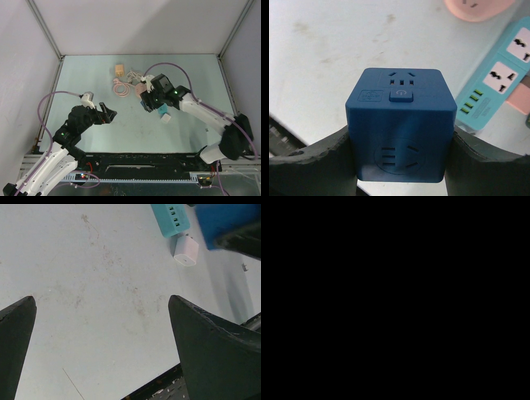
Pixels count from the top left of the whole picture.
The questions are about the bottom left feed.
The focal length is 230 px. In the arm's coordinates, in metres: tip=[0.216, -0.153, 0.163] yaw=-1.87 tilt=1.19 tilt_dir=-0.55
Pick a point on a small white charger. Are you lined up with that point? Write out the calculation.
Small white charger: pixel (186, 249)
Going straight down, the gripper lands at: (36, 313)
Offset right in the picture: about 0.256 m
Offset up in the picture: about 0.121 m
Picture right, in the arm's axes = (cos(yaw), sin(yaw)) = (cos(-1.87), sin(-1.87)) = (-0.295, -0.956)
Picture up, in the arm's axes = (-sin(yaw), cos(yaw)) = (0.956, -0.295)
Move = offset right * picture right + offset up * picture up = 0.256 * (-0.295, -0.956) + 0.121 * (0.956, -0.295) = (0.040, -0.280) m
Target = tip + move = (0.216, -0.153) + (0.040, -0.280) = (0.256, -0.433) m
Distance to move = sqrt(0.040^2 + (-0.280)^2) = 0.283 m
Lined up (within 0.02 m)? 0.283 >= 0.02, so no
